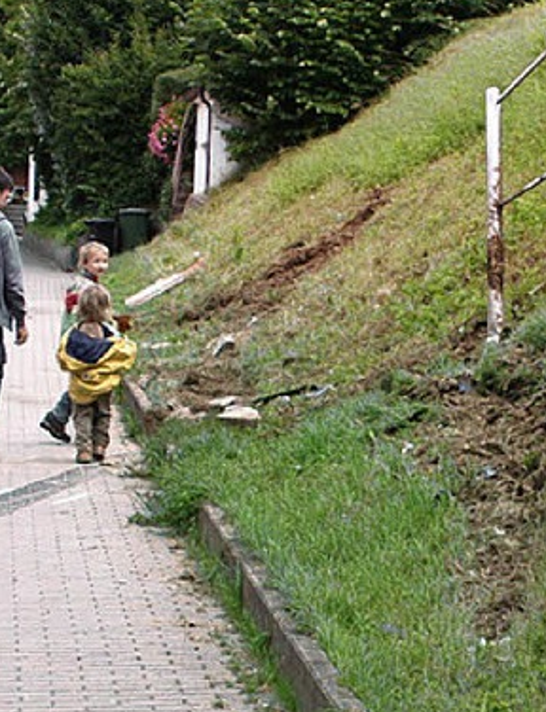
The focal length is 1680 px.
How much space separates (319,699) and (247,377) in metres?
6.39

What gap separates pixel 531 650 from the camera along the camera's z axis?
5636mm

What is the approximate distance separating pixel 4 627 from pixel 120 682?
3.11 feet

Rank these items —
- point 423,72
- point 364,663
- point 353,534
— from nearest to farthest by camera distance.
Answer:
point 364,663 < point 353,534 < point 423,72

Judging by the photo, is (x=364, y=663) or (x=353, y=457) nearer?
(x=364, y=663)

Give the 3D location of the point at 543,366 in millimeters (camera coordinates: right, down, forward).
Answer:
(1359, 58, 8636)

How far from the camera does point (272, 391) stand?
1094 centimetres

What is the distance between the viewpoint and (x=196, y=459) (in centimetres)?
978

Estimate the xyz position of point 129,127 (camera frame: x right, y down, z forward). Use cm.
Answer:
(-284, -450, 3377)

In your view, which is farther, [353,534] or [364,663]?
[353,534]

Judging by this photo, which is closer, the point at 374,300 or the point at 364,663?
the point at 364,663

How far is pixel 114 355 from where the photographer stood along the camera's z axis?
37.0ft

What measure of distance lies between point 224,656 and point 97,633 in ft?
2.08

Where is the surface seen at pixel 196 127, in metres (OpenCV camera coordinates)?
(-1.35, -3.96, 29.84)

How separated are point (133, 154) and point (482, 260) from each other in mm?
23307

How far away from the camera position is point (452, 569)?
6.80 m

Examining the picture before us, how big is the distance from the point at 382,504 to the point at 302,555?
65 cm

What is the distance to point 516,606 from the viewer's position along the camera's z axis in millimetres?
6183

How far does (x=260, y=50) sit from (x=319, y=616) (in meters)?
18.3

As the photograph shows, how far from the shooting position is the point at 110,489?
10634 mm

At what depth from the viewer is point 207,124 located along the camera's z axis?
28574mm

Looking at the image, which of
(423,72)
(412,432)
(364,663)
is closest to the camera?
(364,663)

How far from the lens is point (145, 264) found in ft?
77.8
